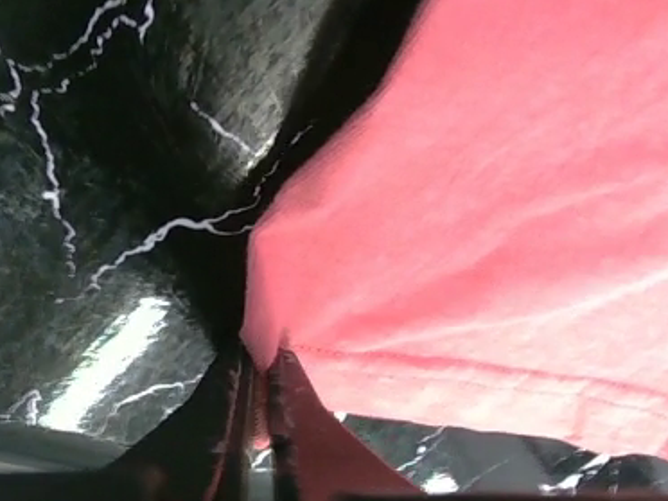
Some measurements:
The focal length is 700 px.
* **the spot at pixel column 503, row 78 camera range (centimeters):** 12.0
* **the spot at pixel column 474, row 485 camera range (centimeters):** 23.2
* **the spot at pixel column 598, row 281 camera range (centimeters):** 16.7
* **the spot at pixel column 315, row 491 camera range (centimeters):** 7.5
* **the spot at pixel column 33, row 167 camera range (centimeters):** 10.5
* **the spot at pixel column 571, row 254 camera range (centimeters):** 15.9
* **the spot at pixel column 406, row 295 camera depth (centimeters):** 15.3
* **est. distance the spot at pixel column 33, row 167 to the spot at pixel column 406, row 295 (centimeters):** 8.2
